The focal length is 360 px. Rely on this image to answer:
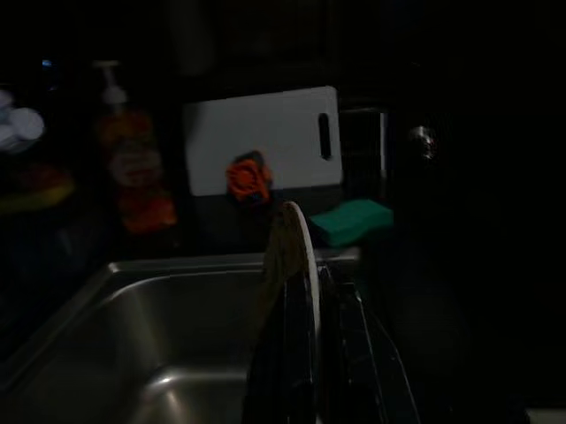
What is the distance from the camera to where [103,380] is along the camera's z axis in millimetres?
469

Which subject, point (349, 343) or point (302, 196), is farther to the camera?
point (302, 196)

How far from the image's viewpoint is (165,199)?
0.58m

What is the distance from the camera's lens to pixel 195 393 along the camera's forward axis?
0.54 meters

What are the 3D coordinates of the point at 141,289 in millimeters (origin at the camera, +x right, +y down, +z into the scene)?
(-214, 113, 514)

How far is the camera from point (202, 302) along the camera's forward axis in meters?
0.53

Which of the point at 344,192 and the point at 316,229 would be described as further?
the point at 344,192

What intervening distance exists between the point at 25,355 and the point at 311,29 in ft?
2.02

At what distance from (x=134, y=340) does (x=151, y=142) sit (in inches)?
11.77

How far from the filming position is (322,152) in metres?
0.68

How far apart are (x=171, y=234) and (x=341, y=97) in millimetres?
386

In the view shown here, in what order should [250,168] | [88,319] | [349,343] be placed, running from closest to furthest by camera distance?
[349,343]
[88,319]
[250,168]

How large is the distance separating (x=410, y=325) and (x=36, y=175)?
480 millimetres

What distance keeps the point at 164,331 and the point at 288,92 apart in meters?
0.46

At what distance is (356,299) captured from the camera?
0.09 meters

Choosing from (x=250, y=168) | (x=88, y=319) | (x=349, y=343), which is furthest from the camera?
(x=250, y=168)

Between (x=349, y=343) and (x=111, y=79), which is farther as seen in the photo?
(x=111, y=79)

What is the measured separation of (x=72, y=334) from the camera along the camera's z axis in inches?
16.77

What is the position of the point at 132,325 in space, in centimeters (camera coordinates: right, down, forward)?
(-22.9, 16.6, 51.4)

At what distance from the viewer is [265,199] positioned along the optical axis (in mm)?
624

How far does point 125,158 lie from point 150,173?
44 mm

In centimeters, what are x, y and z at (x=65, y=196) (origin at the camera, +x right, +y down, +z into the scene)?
(-31.5, -2.1, 49.5)

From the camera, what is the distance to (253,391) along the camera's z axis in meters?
0.07
